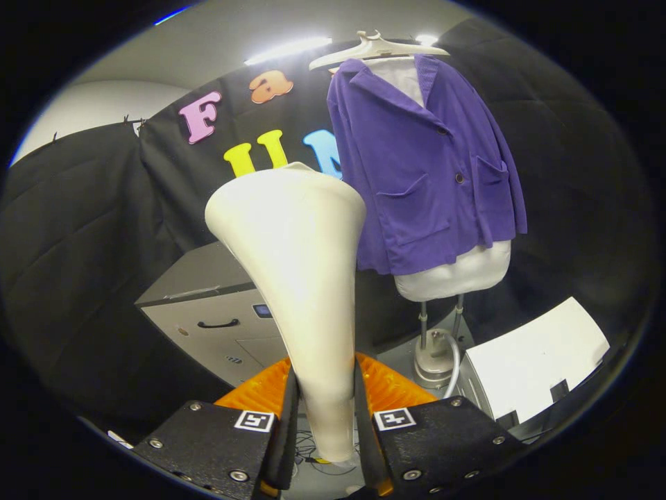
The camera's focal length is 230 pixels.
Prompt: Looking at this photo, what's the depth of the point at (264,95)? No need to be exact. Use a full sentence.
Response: The point at (264,95) is at a depth of 842 mm.

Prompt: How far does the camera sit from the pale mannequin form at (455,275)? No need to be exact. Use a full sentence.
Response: In this image, the depth of the pale mannequin form at (455,275) is roughly 519 mm.

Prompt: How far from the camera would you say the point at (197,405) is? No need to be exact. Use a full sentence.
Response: Along the camera's viewing axis, the point at (197,405) is 57 mm out.

